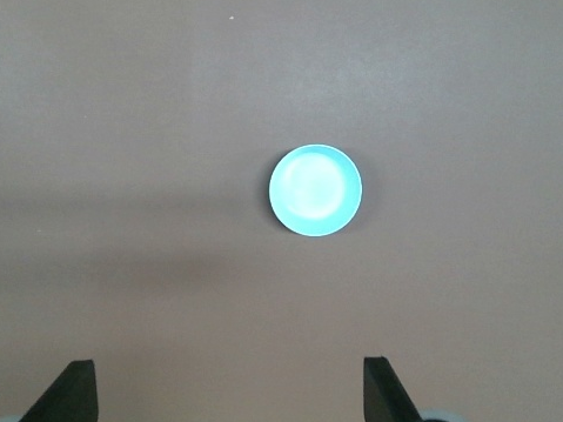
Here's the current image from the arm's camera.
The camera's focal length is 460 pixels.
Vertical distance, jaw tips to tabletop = 47 centimeters
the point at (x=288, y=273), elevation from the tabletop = 0 centimeters
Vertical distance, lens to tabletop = 62 centimeters
